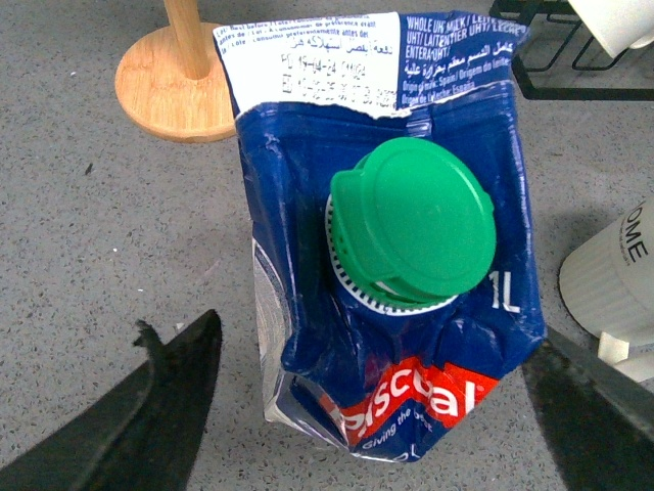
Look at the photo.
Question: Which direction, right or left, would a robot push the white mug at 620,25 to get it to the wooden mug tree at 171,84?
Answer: left

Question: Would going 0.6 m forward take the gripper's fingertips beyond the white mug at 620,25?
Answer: Yes.

